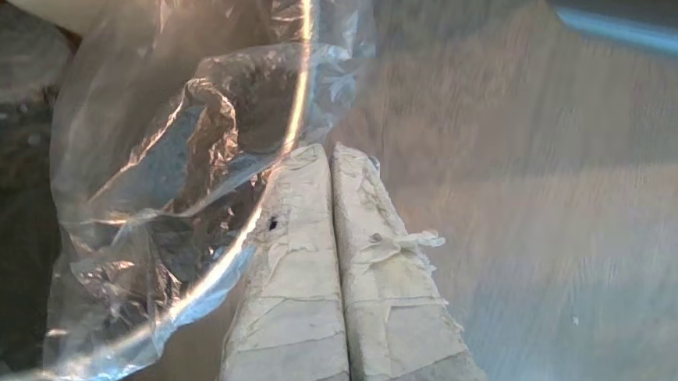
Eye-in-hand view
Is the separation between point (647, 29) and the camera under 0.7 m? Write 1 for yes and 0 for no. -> 1
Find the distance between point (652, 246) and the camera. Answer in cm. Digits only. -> 60.6
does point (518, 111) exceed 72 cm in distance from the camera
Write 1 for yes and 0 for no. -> 0
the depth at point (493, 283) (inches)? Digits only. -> 23.1
